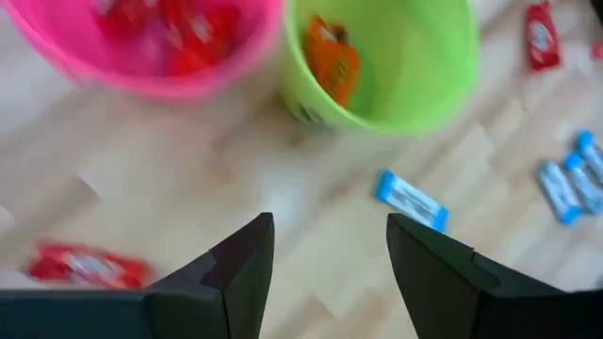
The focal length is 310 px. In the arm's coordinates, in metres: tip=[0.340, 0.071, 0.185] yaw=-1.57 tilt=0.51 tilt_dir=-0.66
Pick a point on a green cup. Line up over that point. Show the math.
Green cup: pixel (413, 36)
Spot straight below the gripper: (250, 202)
Offset right in the image ≈ 0.134 m
Offset up in the image ≈ 0.150 m
Image right, in the arm's axes = (cos(yaw), sin(yaw)) = (cos(-1.57), sin(-1.57)) = (0.001, -1.000)
Image up, in the arm's axes = (-sin(yaw), cos(yaw)) = (1.000, 0.001)
Move = offset right · image right + offset up · image up = 0.134 · (0.001, -1.000) + 0.150 · (1.000, 0.001) = (0.150, -0.134) m
Goal = tip + move = (0.340, 0.071) + (0.150, -0.134) = (0.490, -0.063) m
Distance to move = √(0.150² + (-0.134)²) = 0.201 m
Lined up before the move (within 0.02 m)? 0.201 ≥ 0.02, so no
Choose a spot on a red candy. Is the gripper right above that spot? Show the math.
Red candy: pixel (541, 32)
Spot straight below the gripper: (250, 202)
Offset right in the image ≈ 0.363 m
Offset up in the image ≈ 0.210 m
Image right, in the arm's axes = (cos(yaw), sin(yaw)) = (cos(-1.57), sin(-1.57)) = (0.001, -1.000)
Image up, in the arm's axes = (-sin(yaw), cos(yaw)) = (1.000, 0.001)
Move = offset right · image right + offset up · image up = 0.363 · (0.001, -1.000) + 0.210 · (1.000, 0.001) = (0.210, -0.363) m
Goal = tip + move = (0.340, 0.071) + (0.210, -0.363) = (0.550, -0.292) m
Distance to move = √(0.210² + (-0.363)²) = 0.419 m
Lined up (within 0.02 m)? 0.419 ≥ 0.02, so no
